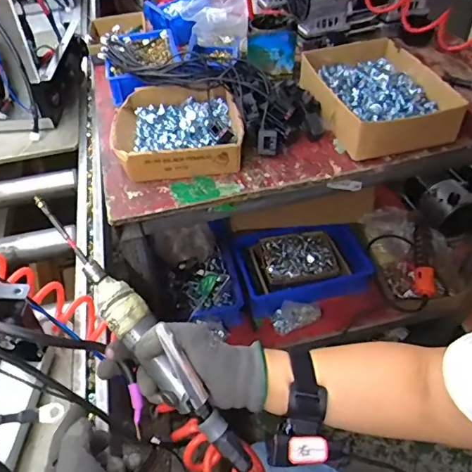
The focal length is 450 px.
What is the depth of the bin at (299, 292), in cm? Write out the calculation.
Edges: (242, 278), (363, 246)
Physical size ≈ 30.7 cm
Size in the image = sqrt((363 - 242)^2 + (278 - 246)^2) = 125 px
Distance from the camera = focal length * physical size / size in the image = 450 * 30.7 / 125 = 110.5 cm
